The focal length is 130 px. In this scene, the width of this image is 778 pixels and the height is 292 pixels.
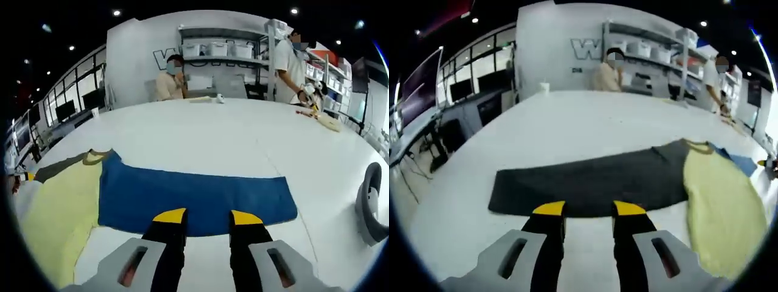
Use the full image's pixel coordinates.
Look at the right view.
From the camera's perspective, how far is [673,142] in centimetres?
30.3

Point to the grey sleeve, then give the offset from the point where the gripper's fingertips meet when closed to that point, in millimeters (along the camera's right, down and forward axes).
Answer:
(589,181), offset (8, 5, 71)

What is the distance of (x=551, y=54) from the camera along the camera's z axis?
203.5 cm

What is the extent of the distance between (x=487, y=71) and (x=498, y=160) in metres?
3.653

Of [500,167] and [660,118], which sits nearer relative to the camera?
[500,167]

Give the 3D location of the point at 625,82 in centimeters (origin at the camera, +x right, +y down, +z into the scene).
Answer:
(72.2, -120.1, 214.3)

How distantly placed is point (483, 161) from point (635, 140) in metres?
0.377

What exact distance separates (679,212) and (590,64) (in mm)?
2727

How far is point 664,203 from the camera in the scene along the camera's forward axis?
0.502ft

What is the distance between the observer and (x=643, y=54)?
1.636 meters

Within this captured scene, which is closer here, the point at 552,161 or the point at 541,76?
the point at 552,161

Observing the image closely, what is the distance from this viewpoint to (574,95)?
779mm

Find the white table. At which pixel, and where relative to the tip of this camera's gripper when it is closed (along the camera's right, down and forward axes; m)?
[571, 122], offset (-0.045, -0.128, 0.279)

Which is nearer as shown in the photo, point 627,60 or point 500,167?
point 500,167

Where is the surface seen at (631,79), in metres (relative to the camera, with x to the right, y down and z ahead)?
(0.843, -1.267, 2.111)

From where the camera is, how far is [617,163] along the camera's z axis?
0.764 ft

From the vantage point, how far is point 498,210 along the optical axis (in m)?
0.138

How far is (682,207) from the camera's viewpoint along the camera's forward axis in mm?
143

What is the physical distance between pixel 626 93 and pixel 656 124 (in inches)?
23.94
